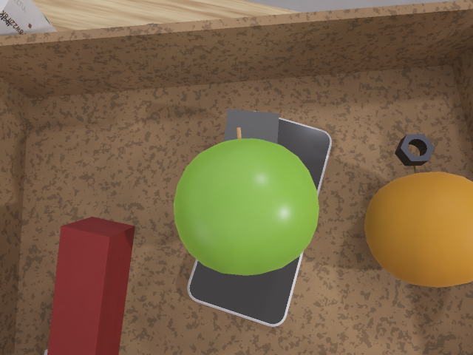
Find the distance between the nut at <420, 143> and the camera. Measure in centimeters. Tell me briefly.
Somewhere near 23 centimetres.

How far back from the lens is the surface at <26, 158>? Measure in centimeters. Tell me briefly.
Roughly 28 centimetres from the viewpoint.

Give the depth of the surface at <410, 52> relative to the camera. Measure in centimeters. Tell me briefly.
Roughly 27 centimetres.

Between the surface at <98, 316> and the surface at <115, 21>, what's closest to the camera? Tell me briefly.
The surface at <98, 316>.

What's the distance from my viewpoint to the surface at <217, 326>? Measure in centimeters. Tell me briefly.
It's 25 centimetres away.

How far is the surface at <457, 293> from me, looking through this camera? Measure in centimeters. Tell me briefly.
Its depth is about 25 centimetres.

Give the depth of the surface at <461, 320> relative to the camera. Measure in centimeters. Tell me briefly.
Close to 25 centimetres.

